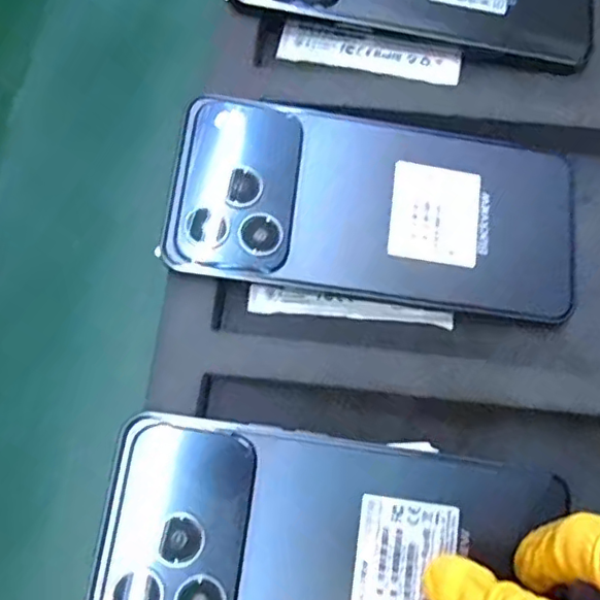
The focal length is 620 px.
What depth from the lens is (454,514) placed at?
0.220 metres

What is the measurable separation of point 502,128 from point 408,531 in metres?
0.165

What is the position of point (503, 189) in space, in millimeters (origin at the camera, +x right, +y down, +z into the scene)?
(84, -46, 256)

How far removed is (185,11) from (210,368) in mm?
187

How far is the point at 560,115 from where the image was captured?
26.0 centimetres

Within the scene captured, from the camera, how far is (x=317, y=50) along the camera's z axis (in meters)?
0.291

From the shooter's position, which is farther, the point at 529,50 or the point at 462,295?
the point at 529,50

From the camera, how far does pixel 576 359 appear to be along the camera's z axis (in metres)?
0.241

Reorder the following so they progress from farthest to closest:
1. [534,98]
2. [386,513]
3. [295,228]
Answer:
1. [534,98]
2. [295,228]
3. [386,513]

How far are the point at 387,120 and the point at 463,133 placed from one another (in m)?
0.032

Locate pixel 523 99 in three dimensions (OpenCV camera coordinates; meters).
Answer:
(0.097, -0.087, 0.269)

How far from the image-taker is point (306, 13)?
0.874 ft

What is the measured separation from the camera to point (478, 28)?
0.898 feet

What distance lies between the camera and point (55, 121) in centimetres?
29.2

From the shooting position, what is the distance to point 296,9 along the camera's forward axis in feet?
0.870

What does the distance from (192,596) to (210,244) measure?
0.398 ft

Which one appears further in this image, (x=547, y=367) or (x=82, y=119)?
(x=82, y=119)

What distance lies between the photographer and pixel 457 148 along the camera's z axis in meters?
0.256

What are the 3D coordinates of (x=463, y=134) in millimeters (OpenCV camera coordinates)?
(68, -69, 257)

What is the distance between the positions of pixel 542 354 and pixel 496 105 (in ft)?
0.352

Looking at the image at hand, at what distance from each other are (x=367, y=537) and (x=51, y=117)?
234 millimetres

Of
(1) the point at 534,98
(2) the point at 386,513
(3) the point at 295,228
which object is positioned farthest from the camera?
(1) the point at 534,98

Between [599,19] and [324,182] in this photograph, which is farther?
[599,19]
